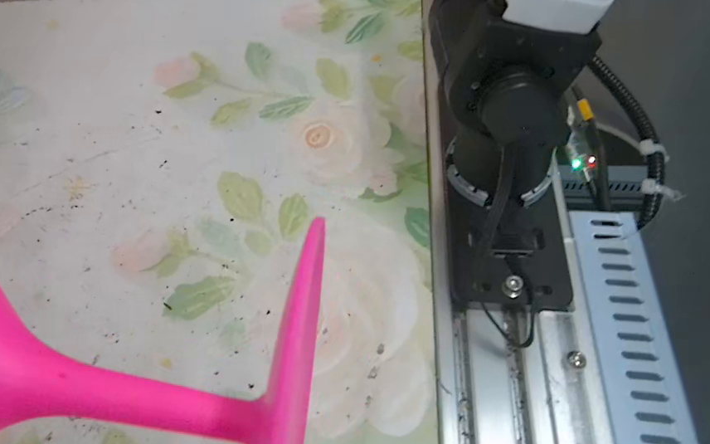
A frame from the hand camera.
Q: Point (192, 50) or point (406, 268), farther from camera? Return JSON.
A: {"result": "point (192, 50)"}
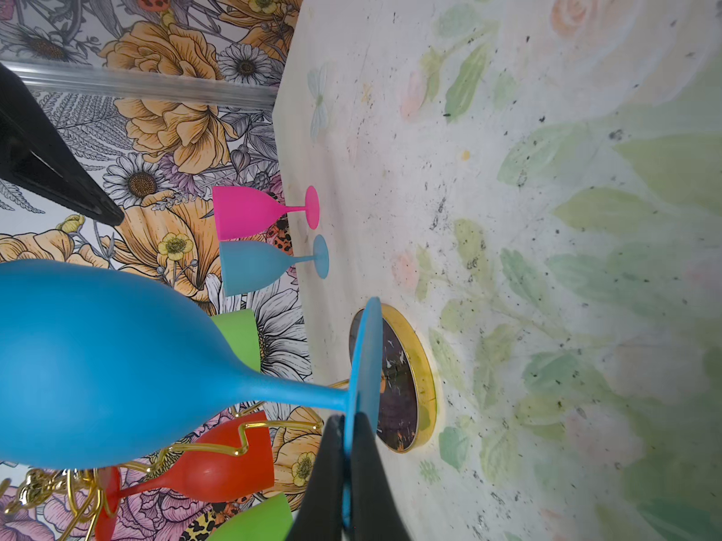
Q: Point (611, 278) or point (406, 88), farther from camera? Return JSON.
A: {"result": "point (406, 88)"}
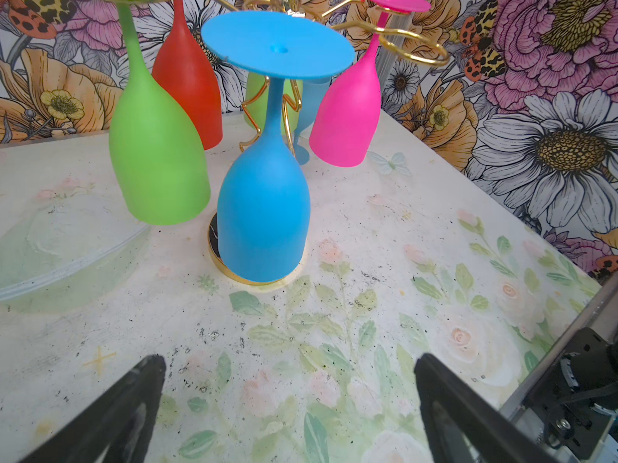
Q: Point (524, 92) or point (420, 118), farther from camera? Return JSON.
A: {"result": "point (420, 118)"}
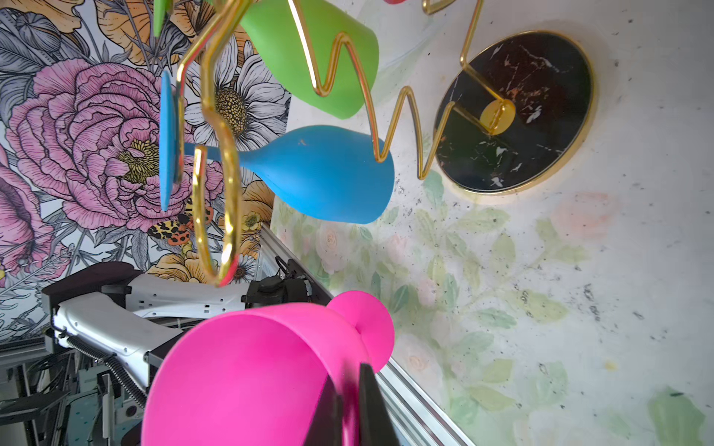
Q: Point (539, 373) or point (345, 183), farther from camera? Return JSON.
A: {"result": "point (539, 373)"}
